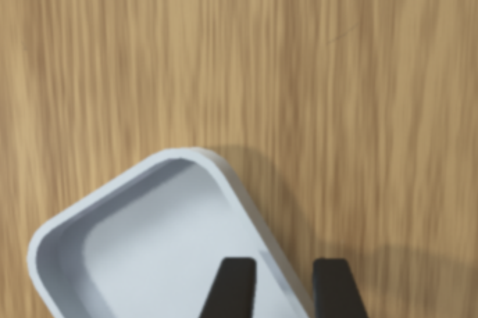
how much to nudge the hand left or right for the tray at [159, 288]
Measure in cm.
Left 4.1 centimeters.
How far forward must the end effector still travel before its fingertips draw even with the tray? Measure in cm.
1.4 centimeters.
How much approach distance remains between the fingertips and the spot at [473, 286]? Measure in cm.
0.7 centimeters.
